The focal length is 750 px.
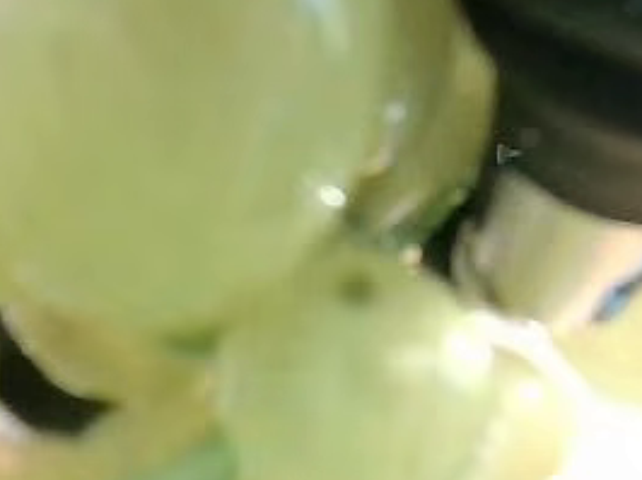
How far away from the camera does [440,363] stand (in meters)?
0.076

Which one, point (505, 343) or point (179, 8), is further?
point (505, 343)

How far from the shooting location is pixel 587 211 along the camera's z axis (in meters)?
0.074

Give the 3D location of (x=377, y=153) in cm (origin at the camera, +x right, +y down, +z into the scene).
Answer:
(0.5, -0.8, 7.0)

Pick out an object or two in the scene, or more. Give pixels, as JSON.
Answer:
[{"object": "grapes", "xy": [131, 71]}]

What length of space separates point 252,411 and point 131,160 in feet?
0.090

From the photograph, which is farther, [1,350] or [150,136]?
[1,350]

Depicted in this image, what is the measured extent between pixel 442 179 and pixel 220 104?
1.25 inches

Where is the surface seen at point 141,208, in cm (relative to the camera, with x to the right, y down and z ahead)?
(-1.5, -0.3, 6.2)

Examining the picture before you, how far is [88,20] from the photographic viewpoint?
0.179 ft

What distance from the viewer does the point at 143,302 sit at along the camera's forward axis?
67 millimetres

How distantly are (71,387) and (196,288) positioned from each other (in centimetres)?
2.4

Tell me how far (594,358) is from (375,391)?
40mm

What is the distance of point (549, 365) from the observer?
0.311ft

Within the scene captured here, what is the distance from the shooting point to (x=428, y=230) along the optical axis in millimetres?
88

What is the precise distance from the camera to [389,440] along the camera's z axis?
0.236 feet

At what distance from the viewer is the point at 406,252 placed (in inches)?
3.47
